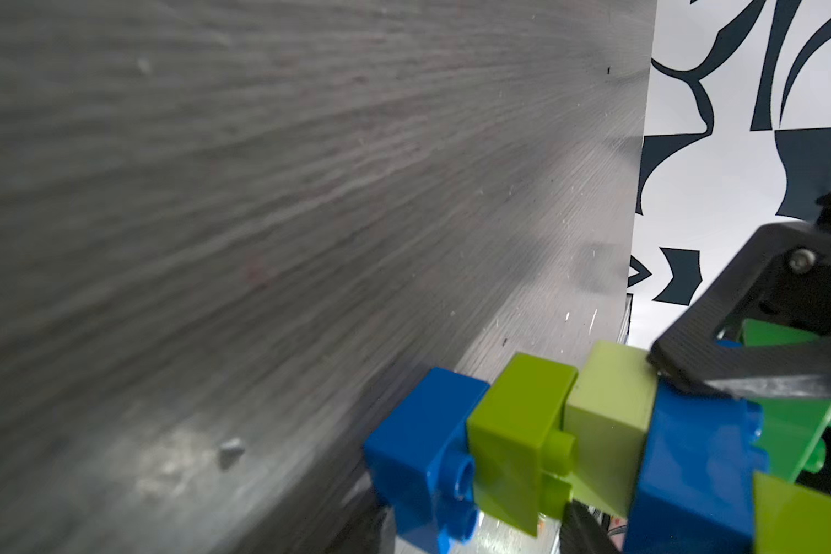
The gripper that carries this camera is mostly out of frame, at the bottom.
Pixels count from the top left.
claw alignment to the stem at <512, 436> = Right: 1.0 centimeters; up: 3.2 centimeters.
the stem at <512, 436> depth estimate = 7.8 centimeters.
